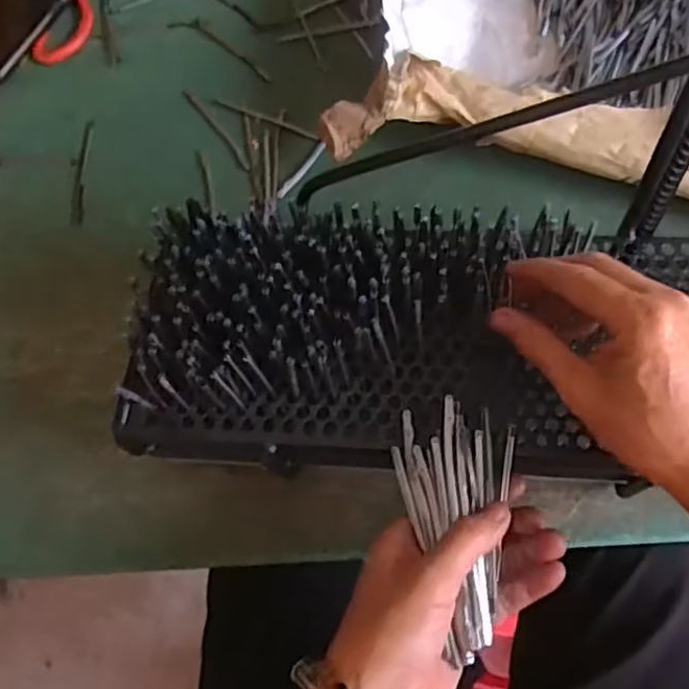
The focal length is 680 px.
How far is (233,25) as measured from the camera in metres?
0.614

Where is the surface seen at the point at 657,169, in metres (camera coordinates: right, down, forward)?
(0.169, -0.094, 0.343)

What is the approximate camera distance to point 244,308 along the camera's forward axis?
378mm

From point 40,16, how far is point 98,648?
835 mm

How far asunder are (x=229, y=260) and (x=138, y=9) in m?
0.387

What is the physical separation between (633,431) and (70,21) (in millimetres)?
614

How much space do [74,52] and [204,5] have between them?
0.125 metres

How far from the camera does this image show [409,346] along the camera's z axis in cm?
40.0

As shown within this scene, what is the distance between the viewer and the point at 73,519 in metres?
0.472

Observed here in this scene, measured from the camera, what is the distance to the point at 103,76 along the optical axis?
24.21 inches

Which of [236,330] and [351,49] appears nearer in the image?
[236,330]

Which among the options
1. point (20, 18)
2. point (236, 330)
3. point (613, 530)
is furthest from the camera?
point (20, 18)

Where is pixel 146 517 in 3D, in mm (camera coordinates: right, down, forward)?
(-127, 110, 472)

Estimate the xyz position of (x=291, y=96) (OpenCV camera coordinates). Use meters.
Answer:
(-0.045, -0.213, 0.572)

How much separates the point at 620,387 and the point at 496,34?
0.398 m

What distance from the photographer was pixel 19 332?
53.9 centimetres

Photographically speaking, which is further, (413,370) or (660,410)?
(413,370)

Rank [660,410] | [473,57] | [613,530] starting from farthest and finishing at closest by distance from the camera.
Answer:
[473,57] > [613,530] > [660,410]

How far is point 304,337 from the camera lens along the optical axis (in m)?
0.382

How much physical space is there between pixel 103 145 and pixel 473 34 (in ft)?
1.092

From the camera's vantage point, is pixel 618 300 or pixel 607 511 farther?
pixel 607 511

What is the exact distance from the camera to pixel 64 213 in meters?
0.566

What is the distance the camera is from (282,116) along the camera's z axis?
56.9 cm
